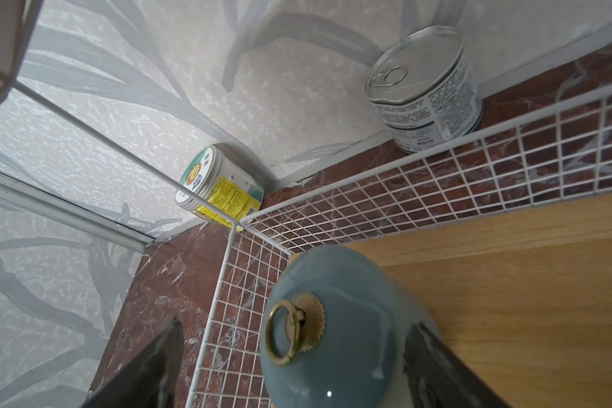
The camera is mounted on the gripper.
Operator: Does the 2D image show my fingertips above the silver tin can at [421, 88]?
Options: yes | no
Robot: no
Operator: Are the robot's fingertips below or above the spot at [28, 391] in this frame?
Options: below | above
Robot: above
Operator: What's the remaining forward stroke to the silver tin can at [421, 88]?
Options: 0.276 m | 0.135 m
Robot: 0.135 m
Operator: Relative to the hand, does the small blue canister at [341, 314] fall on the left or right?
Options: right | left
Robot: right
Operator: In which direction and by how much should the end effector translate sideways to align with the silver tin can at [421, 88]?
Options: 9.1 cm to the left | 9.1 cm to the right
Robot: 9.1 cm to the right
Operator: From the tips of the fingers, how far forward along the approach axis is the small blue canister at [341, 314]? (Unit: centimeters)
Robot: 1.3 cm
